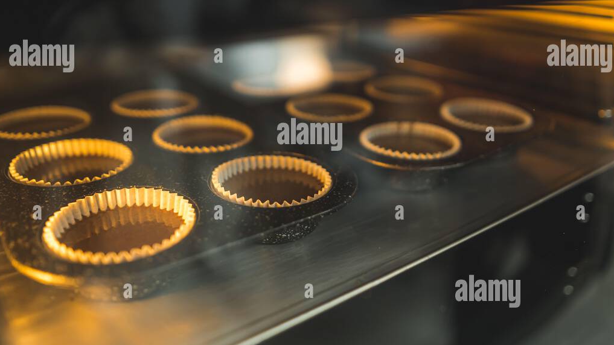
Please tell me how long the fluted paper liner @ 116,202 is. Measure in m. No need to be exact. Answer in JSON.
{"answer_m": 0.07}
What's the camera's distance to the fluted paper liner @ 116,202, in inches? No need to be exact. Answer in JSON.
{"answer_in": 12}
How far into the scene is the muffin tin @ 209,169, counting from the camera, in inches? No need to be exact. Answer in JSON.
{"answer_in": 13}
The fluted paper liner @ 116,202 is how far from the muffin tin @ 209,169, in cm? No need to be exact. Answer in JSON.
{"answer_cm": 5}
